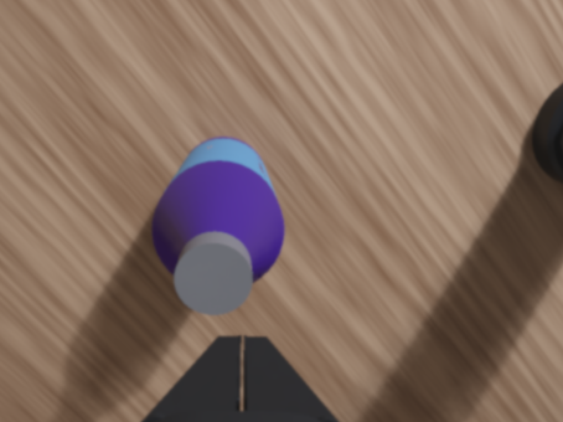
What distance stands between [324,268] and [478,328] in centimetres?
14.9

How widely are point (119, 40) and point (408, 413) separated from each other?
0.41 meters

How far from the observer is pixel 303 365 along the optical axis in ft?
1.30

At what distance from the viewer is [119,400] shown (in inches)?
15.22

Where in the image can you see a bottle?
(223, 210)

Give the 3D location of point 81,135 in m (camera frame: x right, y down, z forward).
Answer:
(-0.154, -0.058, 0.319)

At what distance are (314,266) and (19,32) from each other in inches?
11.33

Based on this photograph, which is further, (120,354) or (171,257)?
(120,354)

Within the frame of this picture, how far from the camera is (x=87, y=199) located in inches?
13.09

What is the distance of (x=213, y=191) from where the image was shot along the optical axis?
19.6 centimetres

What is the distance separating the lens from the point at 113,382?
1.250ft

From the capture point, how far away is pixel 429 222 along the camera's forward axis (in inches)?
14.54

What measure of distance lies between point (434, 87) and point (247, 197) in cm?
20.9

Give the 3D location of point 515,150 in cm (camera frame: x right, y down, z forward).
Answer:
(18.2, -4.7, 36.0)

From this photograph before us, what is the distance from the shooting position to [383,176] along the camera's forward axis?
0.35 metres

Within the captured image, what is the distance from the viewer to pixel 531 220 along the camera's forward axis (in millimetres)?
378

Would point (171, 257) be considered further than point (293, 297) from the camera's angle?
No
